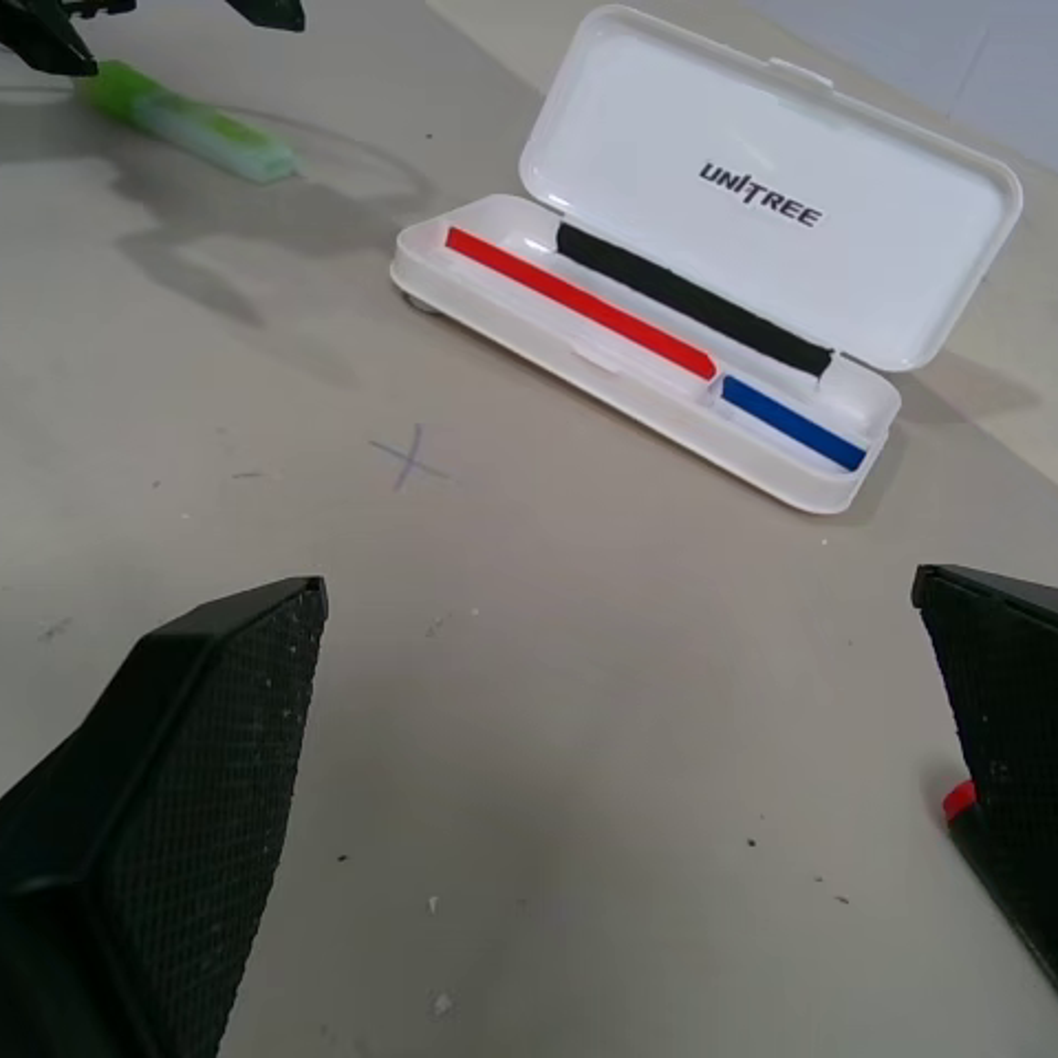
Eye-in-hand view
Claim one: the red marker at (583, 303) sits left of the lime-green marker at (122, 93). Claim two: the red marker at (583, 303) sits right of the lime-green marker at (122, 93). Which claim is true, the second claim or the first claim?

the second claim

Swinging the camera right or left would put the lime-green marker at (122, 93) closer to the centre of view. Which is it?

left

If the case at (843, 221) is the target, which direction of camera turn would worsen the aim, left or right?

left

